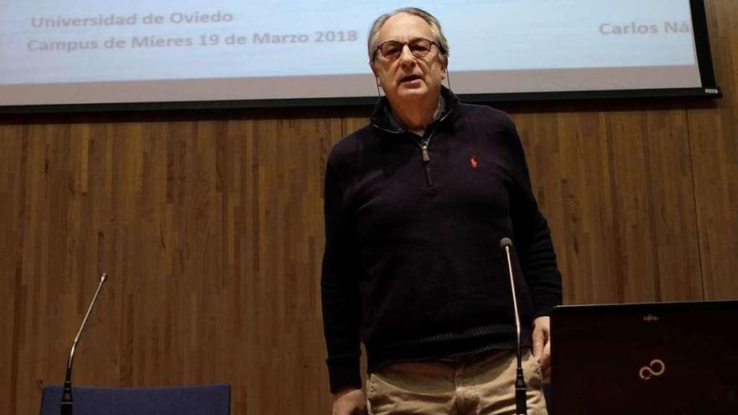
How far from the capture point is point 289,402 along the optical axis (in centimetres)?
308

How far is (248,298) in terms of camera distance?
315cm

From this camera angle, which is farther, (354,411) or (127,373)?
(127,373)

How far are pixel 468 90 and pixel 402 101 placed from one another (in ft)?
5.23

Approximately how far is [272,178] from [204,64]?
0.56 m

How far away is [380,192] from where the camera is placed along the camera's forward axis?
1636 mm

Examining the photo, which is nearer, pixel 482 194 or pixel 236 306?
pixel 482 194

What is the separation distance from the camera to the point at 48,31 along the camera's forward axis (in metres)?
3.33

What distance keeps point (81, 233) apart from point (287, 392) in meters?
1.07

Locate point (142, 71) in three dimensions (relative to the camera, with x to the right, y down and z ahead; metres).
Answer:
(-0.95, -0.57, 3.28)

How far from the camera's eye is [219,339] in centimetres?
313

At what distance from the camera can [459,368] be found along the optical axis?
1495mm

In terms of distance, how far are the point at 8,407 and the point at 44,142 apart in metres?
1.09

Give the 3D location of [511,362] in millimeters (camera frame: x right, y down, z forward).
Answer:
(278, 302, 1517)

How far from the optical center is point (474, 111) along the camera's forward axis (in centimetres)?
174

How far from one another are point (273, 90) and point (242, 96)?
0.13 meters

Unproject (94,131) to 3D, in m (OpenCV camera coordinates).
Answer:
(-1.16, -0.32, 3.30)

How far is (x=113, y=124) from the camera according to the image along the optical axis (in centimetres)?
330

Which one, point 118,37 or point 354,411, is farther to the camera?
point 118,37

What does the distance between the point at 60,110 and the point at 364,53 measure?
1297 mm

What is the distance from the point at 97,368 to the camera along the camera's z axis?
10.2 feet
